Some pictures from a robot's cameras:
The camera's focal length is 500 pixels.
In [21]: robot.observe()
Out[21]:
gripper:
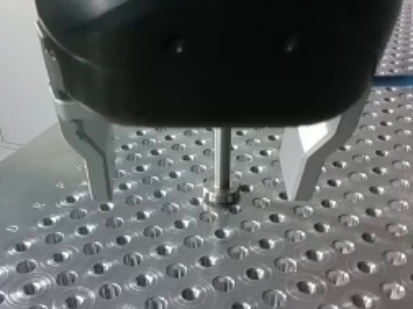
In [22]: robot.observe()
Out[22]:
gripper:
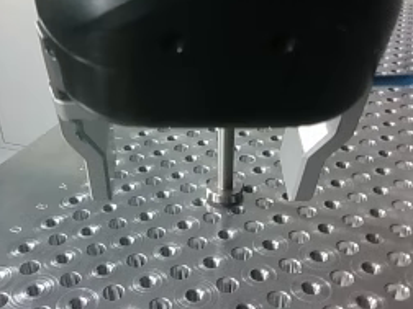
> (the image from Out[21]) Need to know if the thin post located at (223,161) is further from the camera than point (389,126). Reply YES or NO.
NO
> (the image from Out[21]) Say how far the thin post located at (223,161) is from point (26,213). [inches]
around 3.9 in
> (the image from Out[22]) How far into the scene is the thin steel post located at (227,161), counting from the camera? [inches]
around 9.5 in
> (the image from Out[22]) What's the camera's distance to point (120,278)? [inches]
around 7.9 in
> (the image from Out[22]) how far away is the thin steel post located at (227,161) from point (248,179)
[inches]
around 1.2 in
